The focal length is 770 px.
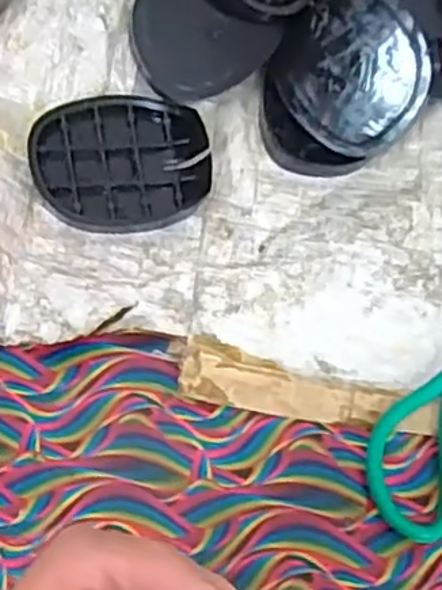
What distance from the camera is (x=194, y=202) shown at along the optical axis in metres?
0.52

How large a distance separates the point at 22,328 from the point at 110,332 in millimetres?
56

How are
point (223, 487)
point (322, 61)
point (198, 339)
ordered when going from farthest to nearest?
1. point (322, 61)
2. point (198, 339)
3. point (223, 487)

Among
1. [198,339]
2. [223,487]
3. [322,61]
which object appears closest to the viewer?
[223,487]

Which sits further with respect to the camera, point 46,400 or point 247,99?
point 247,99

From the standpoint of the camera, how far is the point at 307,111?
1.770ft

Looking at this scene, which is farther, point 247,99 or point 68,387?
point 247,99

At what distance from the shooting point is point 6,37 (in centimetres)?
52.8

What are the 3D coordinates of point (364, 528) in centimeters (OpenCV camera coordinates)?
(7.9, 12.9, 42.6)

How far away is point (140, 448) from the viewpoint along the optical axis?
44.1 centimetres

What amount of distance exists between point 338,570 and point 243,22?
359 millimetres

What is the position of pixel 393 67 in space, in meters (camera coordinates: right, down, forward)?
(0.106, -0.140, 0.517)

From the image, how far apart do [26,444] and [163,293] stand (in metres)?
0.13

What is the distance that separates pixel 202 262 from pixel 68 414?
0.13 metres

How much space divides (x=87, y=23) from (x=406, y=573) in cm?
40.1

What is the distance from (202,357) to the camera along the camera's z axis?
0.46 metres

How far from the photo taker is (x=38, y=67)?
0.53 metres

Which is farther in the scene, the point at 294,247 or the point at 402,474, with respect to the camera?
the point at 294,247

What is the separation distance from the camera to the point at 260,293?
497 mm

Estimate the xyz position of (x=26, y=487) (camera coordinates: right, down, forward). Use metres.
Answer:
(-0.111, 0.110, 0.425)

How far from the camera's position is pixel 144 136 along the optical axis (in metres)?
0.53

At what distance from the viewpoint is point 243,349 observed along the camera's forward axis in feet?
1.58

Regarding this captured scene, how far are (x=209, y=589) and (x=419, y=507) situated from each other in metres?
0.26
